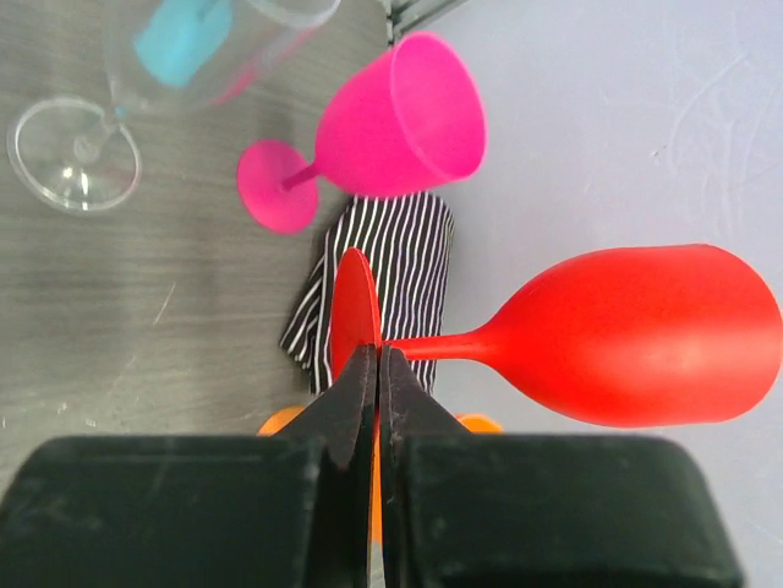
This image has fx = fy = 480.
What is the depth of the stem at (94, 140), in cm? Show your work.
Physical size ~ 3.7 cm
Edges: (77, 158), (118, 117)
Apparent size = sqrt((118 - 77)**2 + (158 - 117)**2) = 58 px
Distance from the camera = focal length * physical size / apparent size = 480 * 3.7 / 58 = 30.6 cm
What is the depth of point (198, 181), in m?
0.33
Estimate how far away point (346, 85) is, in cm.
27.8
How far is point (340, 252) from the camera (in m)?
0.39
